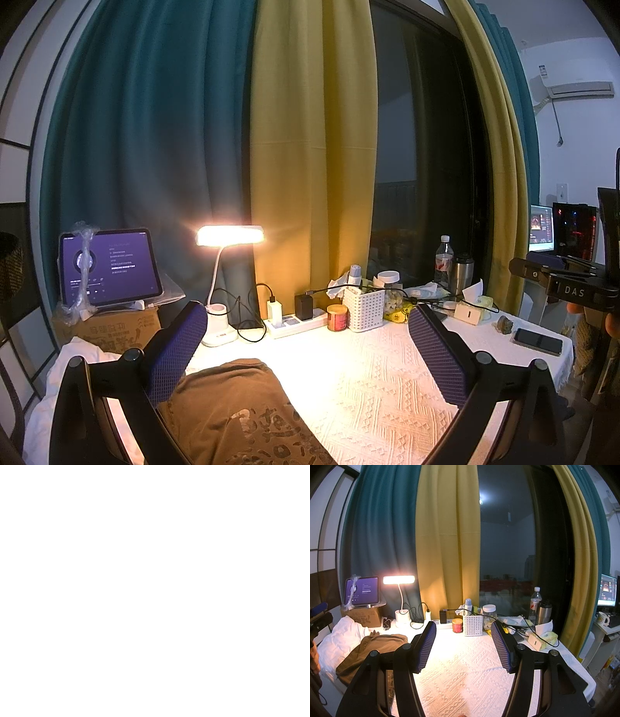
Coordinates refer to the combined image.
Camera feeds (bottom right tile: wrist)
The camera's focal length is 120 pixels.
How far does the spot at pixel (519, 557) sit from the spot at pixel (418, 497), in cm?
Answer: ~84 cm
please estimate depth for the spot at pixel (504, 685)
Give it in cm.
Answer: ~28 cm
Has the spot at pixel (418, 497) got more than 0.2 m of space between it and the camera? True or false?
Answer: true
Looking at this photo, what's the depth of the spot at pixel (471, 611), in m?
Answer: ~0.58 m
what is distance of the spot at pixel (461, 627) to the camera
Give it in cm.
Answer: ~60 cm
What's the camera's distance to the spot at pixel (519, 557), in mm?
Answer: ~874 mm
